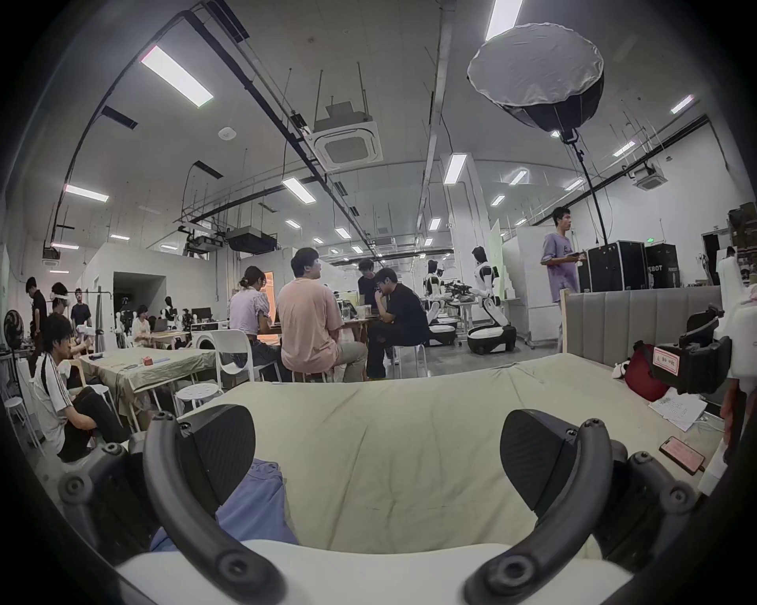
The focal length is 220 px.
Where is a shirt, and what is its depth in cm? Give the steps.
Pixel: (308, 309)
Opposite edges: (306, 278), (315, 373)
Span in pixels = √((315 - 306)² + (373 - 278)²) = 95 px
True span ≈ 70.2 cm
Distance = focal length × true span / span in pixels = 220 × 70.2 / 95 = 162.6 cm
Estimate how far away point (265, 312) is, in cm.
170.4
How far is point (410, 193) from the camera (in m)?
7.098
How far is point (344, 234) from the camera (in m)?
7.810
